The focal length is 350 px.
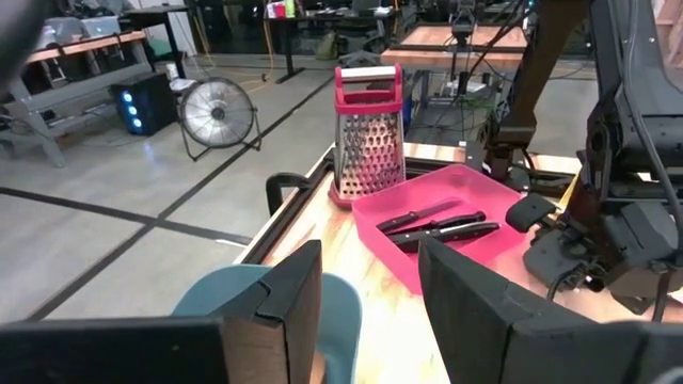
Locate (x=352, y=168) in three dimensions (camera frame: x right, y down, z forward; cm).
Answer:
(1.6, -5.0, 63.4)

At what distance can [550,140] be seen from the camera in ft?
9.191

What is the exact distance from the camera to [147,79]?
10.739ft

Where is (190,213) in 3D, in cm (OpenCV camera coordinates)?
(-98.5, 12.0, 221.1)

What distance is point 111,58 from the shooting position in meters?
3.330

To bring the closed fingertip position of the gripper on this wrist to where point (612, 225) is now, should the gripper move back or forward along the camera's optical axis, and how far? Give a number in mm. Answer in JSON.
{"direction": "forward", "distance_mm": 232}

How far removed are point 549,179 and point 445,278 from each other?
731 mm

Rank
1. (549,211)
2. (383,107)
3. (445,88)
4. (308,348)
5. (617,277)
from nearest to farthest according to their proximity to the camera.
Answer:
(308,348), (617,277), (549,211), (383,107), (445,88)

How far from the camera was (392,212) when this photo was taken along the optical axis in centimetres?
64.4

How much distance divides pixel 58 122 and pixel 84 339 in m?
3.860

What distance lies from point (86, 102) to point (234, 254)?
262.2cm

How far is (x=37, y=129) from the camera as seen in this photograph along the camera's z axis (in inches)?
107.52

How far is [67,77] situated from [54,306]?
2293 mm

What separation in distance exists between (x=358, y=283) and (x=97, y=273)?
5.998 ft

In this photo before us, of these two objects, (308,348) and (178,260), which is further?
(178,260)

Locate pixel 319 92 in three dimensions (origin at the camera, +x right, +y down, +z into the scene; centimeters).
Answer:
(-30.9, -131.5, 441.0)

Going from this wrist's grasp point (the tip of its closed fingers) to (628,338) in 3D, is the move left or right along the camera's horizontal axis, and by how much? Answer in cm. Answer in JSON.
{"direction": "right", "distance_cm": 2.2}

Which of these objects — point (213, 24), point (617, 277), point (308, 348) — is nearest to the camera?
point (308, 348)

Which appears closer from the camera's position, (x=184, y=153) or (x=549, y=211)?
(x=549, y=211)

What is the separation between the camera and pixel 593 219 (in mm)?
362

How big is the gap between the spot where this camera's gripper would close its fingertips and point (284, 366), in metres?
0.055

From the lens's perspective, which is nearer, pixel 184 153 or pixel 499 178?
pixel 499 178

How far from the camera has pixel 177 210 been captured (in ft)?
7.393

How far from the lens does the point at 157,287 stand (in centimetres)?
167.6

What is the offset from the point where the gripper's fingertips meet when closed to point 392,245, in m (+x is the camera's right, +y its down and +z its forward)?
(0.059, 0.053, 0.383)

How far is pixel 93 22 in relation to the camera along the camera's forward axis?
2.998 metres

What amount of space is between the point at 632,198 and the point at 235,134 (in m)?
2.928
